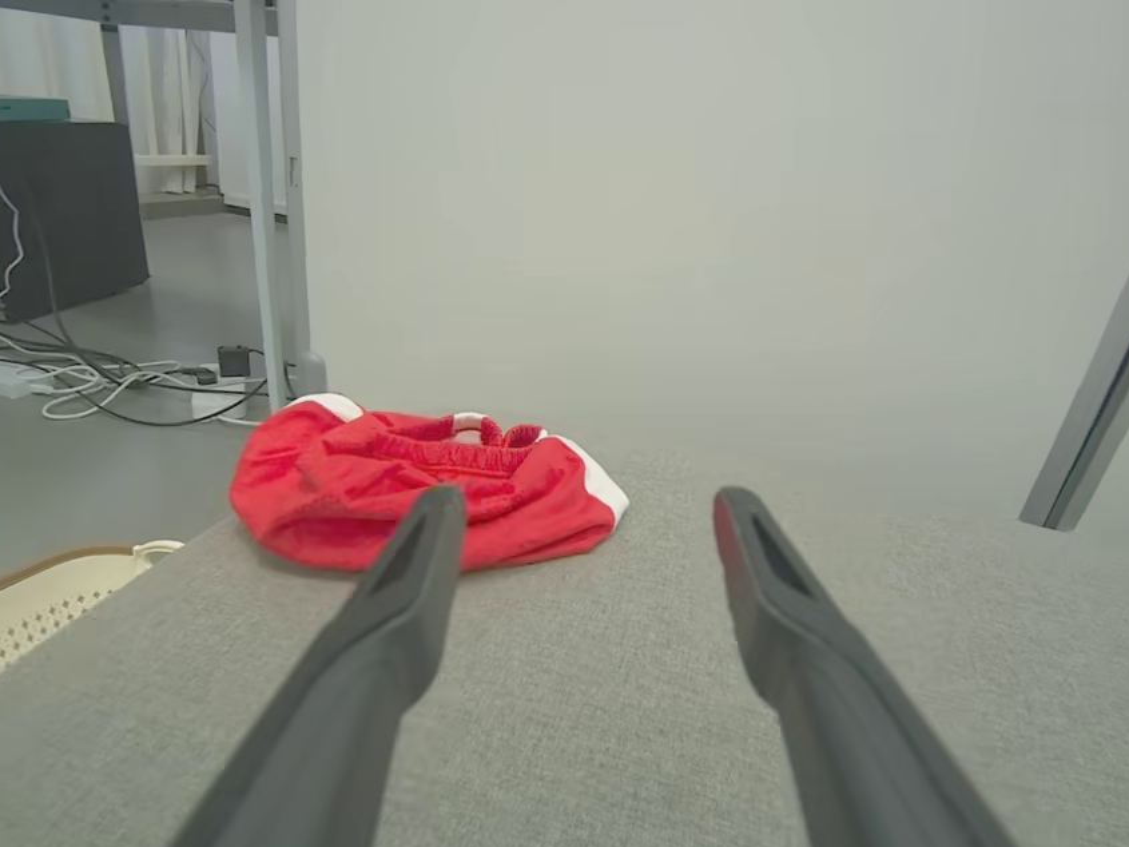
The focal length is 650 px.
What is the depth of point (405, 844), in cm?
21.2
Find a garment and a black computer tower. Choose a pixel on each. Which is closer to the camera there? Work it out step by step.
Garment: pixel (338, 465), depth: about 32.4 cm
Black computer tower: pixel (59, 162), depth: about 159.5 cm
Compare the depths: 32.4 < 159.5
Closer: garment
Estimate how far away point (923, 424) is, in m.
0.750
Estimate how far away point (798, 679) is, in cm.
7.3
